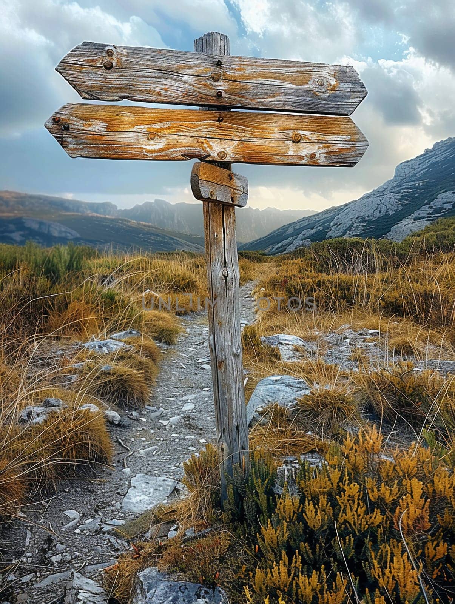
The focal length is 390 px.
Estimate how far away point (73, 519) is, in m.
3.102
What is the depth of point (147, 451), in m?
4.207
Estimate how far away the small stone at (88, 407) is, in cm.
416.6
